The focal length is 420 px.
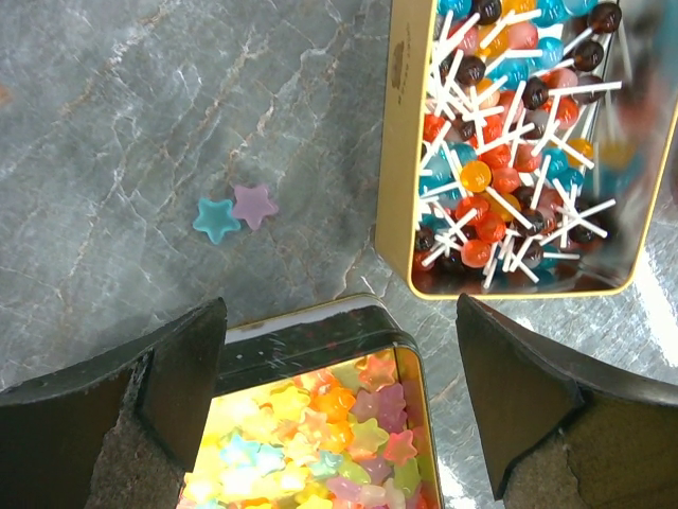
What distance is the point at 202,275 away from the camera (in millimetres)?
206

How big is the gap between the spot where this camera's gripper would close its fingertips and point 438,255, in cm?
7.1

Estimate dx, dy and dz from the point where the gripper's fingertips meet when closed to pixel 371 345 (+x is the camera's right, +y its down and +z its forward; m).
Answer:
(0.013, 0.019, 0.027)

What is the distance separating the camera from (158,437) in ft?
0.312

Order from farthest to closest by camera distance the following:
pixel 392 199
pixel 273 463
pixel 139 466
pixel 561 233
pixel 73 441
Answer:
pixel 273 463, pixel 561 233, pixel 392 199, pixel 139 466, pixel 73 441

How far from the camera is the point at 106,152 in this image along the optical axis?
0.182m

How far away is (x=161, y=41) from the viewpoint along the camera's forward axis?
0.573 feet

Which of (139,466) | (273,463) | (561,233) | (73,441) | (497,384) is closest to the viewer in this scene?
(73,441)

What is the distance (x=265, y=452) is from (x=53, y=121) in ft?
0.633

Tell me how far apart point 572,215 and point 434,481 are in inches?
5.82

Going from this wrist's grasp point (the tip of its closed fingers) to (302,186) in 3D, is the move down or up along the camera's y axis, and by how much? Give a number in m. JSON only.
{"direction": "up", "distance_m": 0.053}

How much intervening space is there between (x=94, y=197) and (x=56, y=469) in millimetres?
153

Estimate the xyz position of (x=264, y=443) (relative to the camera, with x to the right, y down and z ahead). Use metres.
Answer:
(-0.045, 0.104, 0.229)

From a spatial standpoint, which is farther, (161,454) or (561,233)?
(561,233)

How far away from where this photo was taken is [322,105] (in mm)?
195

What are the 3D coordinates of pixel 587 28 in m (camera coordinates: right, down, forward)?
(0.118, -0.111, 0.199)

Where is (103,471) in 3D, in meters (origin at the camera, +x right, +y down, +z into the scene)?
(-0.044, 0.039, 0.074)

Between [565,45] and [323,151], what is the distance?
0.419 feet

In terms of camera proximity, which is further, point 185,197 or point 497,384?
point 185,197

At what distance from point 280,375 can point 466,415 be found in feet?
0.489

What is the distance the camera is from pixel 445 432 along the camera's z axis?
0.262 meters

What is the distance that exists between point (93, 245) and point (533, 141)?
217mm

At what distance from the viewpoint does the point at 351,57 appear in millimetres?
191

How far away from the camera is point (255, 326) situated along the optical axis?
21.2 centimetres

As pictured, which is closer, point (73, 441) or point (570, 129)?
point (73, 441)

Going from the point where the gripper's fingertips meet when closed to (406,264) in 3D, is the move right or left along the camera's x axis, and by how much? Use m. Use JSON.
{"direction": "right", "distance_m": 0.026}

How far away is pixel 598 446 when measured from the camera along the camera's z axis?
66 mm
